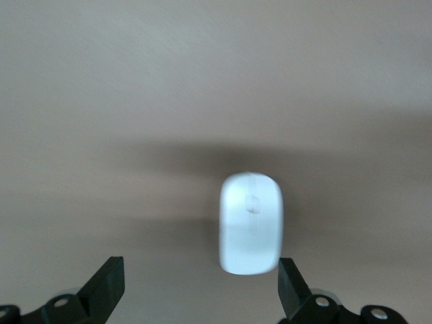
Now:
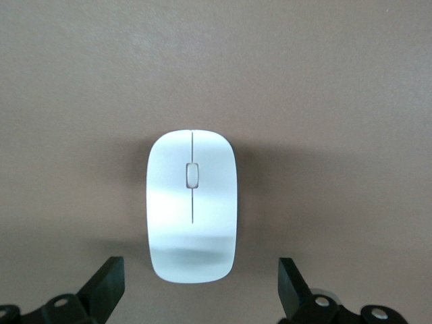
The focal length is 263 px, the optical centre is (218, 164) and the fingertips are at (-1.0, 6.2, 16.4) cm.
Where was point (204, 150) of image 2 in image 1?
[262, 190]
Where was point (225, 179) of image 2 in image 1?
[273, 206]
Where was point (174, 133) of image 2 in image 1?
[241, 177]
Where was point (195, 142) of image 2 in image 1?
[256, 184]
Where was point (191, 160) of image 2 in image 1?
[254, 195]
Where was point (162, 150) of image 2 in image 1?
[235, 189]
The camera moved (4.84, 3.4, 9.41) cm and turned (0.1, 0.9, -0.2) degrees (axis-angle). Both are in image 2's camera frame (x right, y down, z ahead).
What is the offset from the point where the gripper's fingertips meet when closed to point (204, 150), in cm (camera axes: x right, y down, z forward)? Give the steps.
In image 1: (262, 190)
Lens distortion: small
Without the rotation = (262, 190) rotated by (-0.1, -0.9, 0.2) degrees = (258, 191)
Disparity in x = 258 − 204 = 54 px
Pixels from centre = 258 − 218 = 40 px
Depth = (focal length × move right − pixels from centre × move ahead) ÷ disparity = (263 × 4.84 − 40 × 9.41) ÷ 54 = (1272.92 − 376.4) ÷ 54 = 896.52 ÷ 54 = 16.6 cm
Right of the camera = (x − centre x) × depth ÷ focal length = (204 − 218) × 16.6 ÷ 263 = -0.9 cm
Down from the camera = (y − centre y) × depth ÷ focal length = (150 − 164) × 16.6 ÷ 263 = -0.9 cm
Offset = (right, down, depth) − fingertips = (-0.9, -0.9, 16.6) − (-1.0, 6.2, 16.4) = (0.1, -7.1, 0.2) cm
Is that point where the fingertips would close? no
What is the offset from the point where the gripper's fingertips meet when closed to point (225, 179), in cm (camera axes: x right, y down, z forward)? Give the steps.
In image 1: (273, 206)
Lens distortion: small
Without the rotation = (273, 206) rotated by (-0.1, -0.9, 0.2) degrees = (269, 207)
Disparity in x = 269 − 225 = 44 px
Pixels from centre = 269 − 218 = 51 px
Depth = (focal length × move right − pixels from centre × move ahead) ÷ disparity = (263 × 4.84 − 51 × 9.41) ÷ 44 = (1272.92 − 479.91) ÷ 44 = 793.01 ÷ 44 = 18.0 cm
Right of the camera = (x − centre x) × depth ÷ focal length = (225 − 218) × 18.0 ÷ 263 = 0.5 cm
Down from the camera = (y − centre y) × depth ÷ focal length = (179 − 164) × 18.0 ÷ 263 = 1.0 cm
Offset = (right, down, depth) − fingertips = (0.5, 1.0, 18.0) − (-1.0, 6.2, 16.4) = (1.5, -5.2, 1.6) cm
Is that point where the fingertips would close? no
